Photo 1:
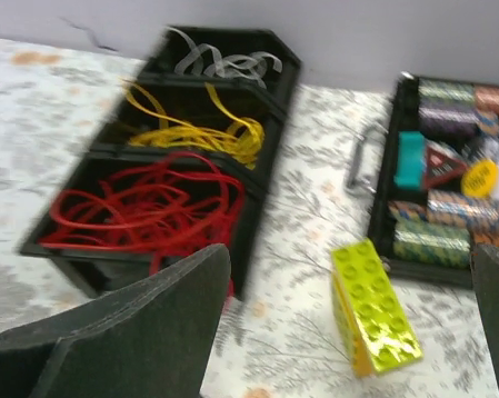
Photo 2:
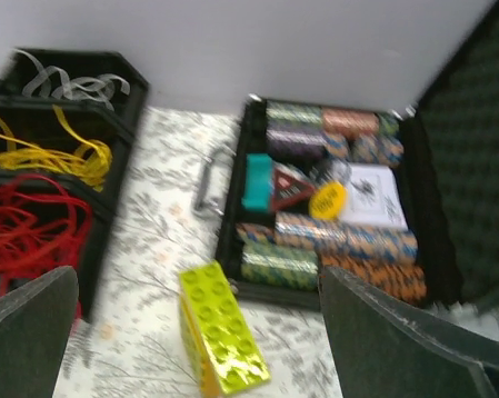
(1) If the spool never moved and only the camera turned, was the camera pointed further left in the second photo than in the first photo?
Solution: no
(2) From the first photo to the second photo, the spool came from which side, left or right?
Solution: right
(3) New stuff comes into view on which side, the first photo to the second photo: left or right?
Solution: right
